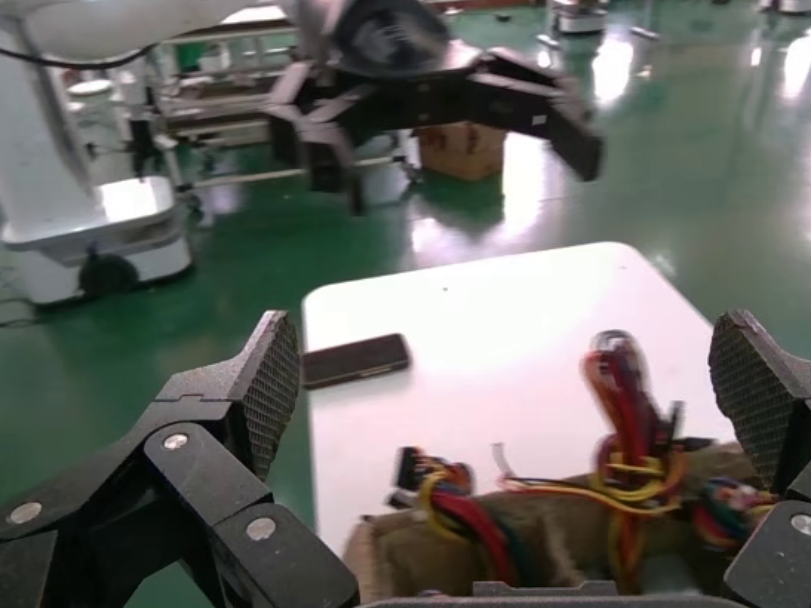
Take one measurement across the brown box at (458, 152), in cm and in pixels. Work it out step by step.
Physical span ≈ 42.0 cm
Opposite edges: (420, 152), (503, 152)
Span in the image = 503 - 420 = 83 px
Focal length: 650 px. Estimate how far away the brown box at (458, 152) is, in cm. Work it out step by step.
Depth = focal length × physical span / span in the image = 650 × 42.0 / 83 = 328.9 cm
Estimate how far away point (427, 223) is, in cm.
285.6
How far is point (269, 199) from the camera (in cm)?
310.2
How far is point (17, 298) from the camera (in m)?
2.413
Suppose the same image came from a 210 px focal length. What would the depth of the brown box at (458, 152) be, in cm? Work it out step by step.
Depth = focal length × physical span / span in the image = 210 × 42.0 / 83 = 106.3 cm
